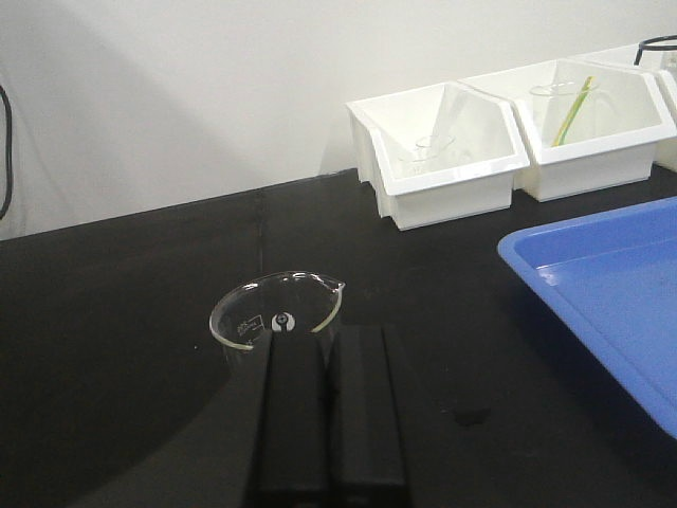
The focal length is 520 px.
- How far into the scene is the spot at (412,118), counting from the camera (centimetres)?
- That's 73.1 centimetres.
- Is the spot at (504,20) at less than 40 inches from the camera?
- Yes
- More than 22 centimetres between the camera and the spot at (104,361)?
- Yes
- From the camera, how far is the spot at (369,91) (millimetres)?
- Close to 776 millimetres.
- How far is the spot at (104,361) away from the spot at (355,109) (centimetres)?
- Straight line: 42.2 centimetres.
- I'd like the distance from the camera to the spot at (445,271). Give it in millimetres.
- The spot at (445,271) sits about 487 millimetres away.
